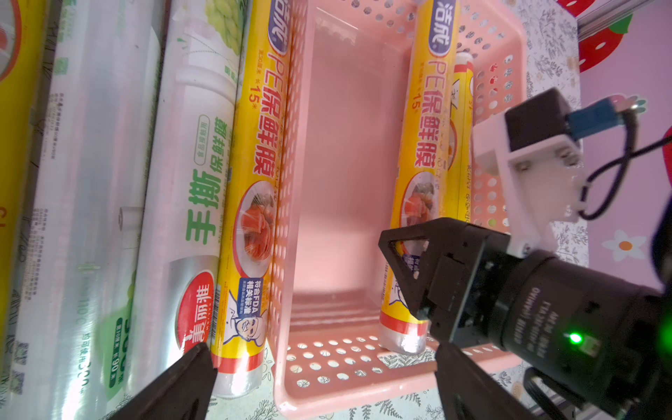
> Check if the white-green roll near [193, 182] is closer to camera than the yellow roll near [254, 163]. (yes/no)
Yes.
